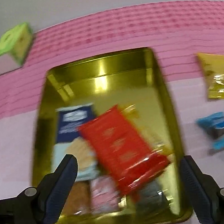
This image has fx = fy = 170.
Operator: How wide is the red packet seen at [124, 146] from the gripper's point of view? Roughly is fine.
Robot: ~0.06 metres
